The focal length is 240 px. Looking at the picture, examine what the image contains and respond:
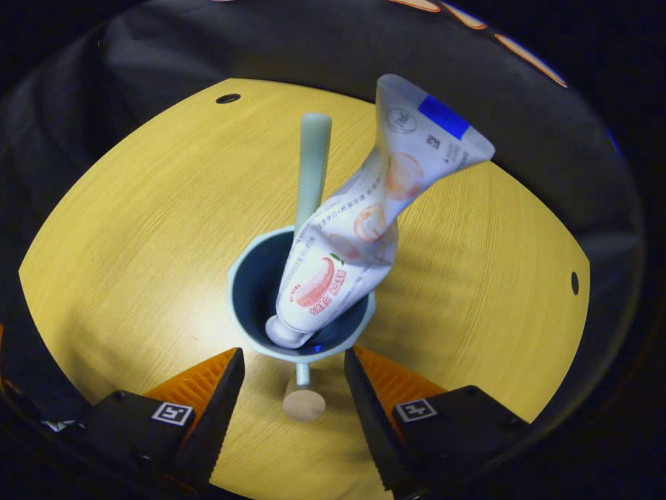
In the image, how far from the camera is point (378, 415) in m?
0.07

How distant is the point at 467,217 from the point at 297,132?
0.27 m

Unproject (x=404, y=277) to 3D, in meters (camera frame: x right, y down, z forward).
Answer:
(0.073, 0.030, 0.225)

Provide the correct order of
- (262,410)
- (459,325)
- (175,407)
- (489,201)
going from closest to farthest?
1. (175,407)
2. (262,410)
3. (459,325)
4. (489,201)

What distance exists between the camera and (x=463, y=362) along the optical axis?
0.634 ft

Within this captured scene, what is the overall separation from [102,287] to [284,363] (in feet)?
0.82

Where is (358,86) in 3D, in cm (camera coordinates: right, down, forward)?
(6.7, -34.6, 33.0)

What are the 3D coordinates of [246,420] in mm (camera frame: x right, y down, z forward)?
(-73, 184, 151)

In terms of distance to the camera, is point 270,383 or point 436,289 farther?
point 436,289

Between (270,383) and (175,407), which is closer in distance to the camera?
(175,407)

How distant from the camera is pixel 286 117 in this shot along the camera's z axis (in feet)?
1.03

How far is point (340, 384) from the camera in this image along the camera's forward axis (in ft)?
0.58

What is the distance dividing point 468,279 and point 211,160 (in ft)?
1.20

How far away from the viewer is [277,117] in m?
0.31

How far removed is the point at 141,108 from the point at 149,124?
0.32m

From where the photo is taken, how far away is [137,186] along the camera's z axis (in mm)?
237

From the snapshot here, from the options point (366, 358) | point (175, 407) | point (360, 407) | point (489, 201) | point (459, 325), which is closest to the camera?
point (175, 407)

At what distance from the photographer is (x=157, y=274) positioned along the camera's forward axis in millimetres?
196

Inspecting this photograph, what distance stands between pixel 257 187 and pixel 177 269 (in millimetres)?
140

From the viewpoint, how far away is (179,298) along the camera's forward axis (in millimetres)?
190

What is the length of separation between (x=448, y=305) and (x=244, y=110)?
0.45 meters

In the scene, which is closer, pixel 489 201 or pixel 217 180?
pixel 217 180

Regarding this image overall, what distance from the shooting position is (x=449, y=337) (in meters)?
0.20
